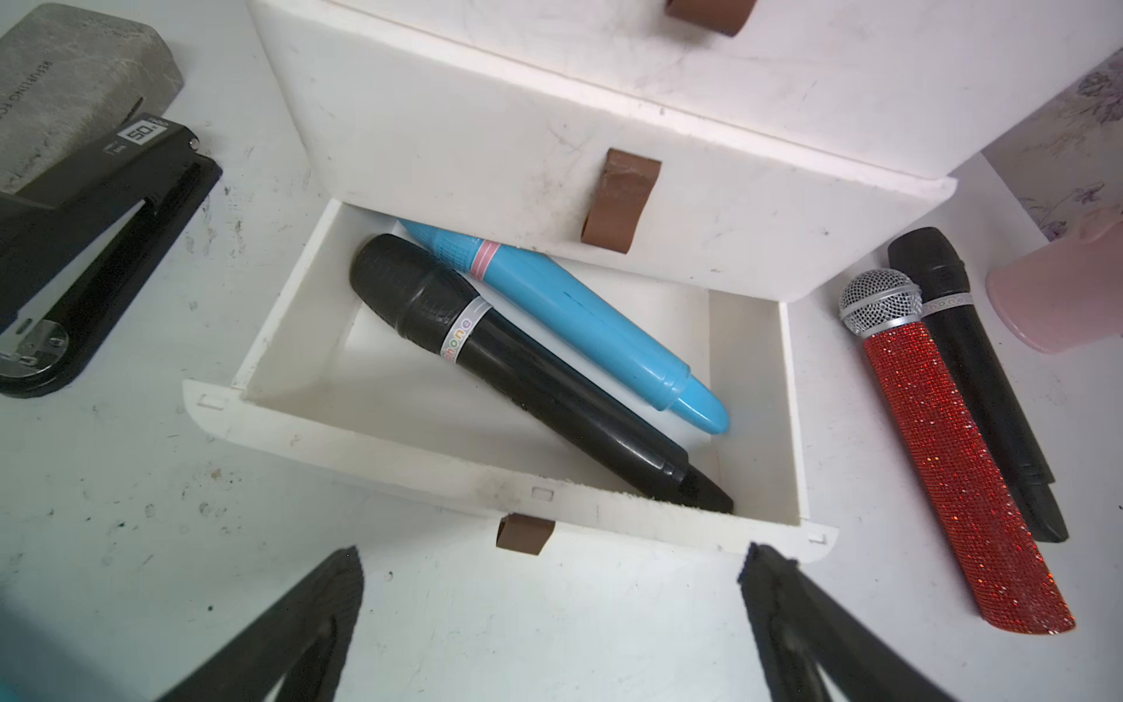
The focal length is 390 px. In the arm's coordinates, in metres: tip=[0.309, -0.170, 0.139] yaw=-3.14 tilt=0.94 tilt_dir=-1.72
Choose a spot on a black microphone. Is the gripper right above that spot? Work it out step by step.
Black microphone: at (517, 371)
Spot straight below the gripper: (503, 560)
Offset right in the image ≈ -0.003 m
Offset up in the image ≈ 0.083 m
Image right, in the arm's axes = (cos(yaw), sin(yaw)) = (cos(-3.14), sin(-3.14)) = (-1.000, -0.002)
Image up, in the arm's axes = (-sin(yaw), cos(yaw)) = (0.002, -1.000)
Move = offset right · image right + offset up · image up = -0.003 · (-1.000, -0.002) + 0.083 · (0.002, -1.000) = (0.003, -0.083) m
Target = tip + move = (0.309, -0.170) + (0.003, -0.083) = (0.312, -0.253) m
Distance to move = √(0.003² + (-0.083)²) = 0.083 m
Lined up (within 0.02 m)? 0.083 ≥ 0.02, so no
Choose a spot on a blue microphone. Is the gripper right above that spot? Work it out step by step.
Blue microphone: at (565, 303)
Spot straight below the gripper: (503, 560)
Offset right in the image ≈ 0.022 m
Offset up in the image ≈ 0.122 m
Image right, in the arm's axes = (cos(yaw), sin(yaw)) = (cos(-3.14), sin(-3.14)) = (-1.000, -0.002)
Image up, in the arm's axes = (-sin(yaw), cos(yaw)) = (0.002, -1.000)
Move = offset right · image right + offset up · image up = 0.022 · (-1.000, -0.002) + 0.122 · (0.002, -1.000) = (-0.022, -0.122) m
Target = tip + move = (0.309, -0.170) + (-0.022, -0.122) = (0.287, -0.292) m
Distance to move = √((-0.022)² + (-0.122)²) = 0.124 m
Lined up (within 0.02 m)? 0.124 ≥ 0.02, so no
